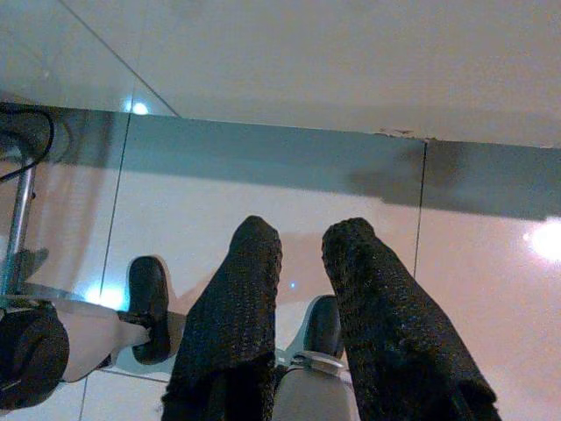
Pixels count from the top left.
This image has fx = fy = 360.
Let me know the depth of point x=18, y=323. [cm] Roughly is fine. I'd estimate 31 cm.
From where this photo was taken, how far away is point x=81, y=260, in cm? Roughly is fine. Approximately 68 cm.
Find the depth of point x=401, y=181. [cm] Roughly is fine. Approximately 61 cm.
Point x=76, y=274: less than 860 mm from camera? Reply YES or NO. YES
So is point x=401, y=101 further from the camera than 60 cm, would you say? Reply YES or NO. NO
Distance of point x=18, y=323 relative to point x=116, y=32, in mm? I get 287 mm.
